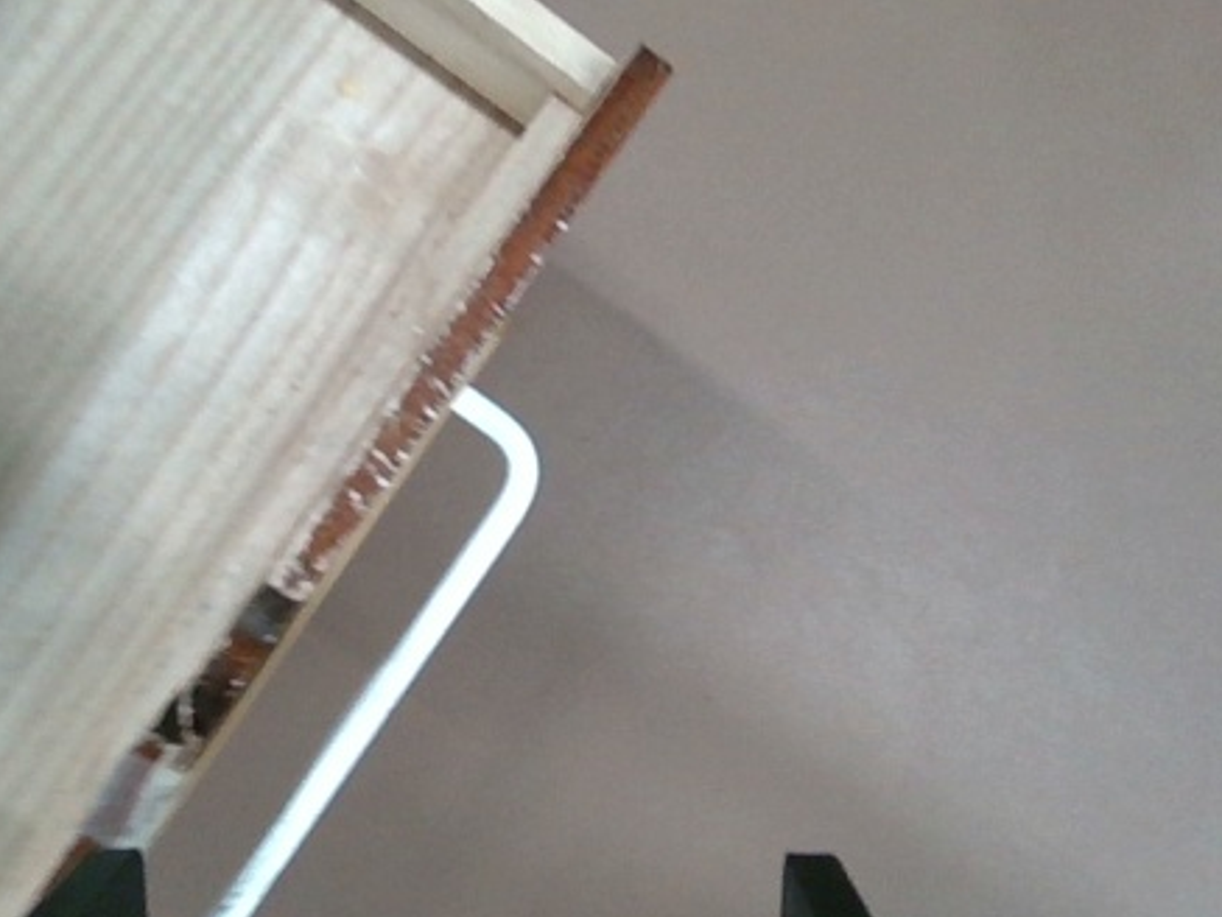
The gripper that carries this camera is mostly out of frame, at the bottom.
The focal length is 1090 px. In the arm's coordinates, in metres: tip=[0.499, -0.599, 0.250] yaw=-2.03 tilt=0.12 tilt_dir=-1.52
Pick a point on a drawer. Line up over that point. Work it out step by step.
Drawer: pixel (48, 378)
Going straight down, the gripper lands at: (435, 645)
Offset right in the picture ≈ -0.099 m
Offset up in the picture ≈ 0.093 m
Picture right, in the arm's axes = (cos(yaw), sin(yaw)) = (cos(-2.03), sin(-2.03)) = (-0.443, -0.896)
Picture up, in the arm's axes = (-sin(yaw), cos(yaw)) = (0.896, -0.443)
Move = offset right * picture right + offset up * picture up = -0.099 * (-0.443, -0.896) + 0.093 * (0.896, -0.443) = (0.127, 0.048) m
Goal = tip + move = (0.499, -0.599) + (0.127, 0.048) = (0.626, -0.551) m
Length of the move = sqrt(0.127^2 + 0.048^2) = 0.136 m
Already lined up (within 0.02 m)? 0.136 >= 0.02, so no
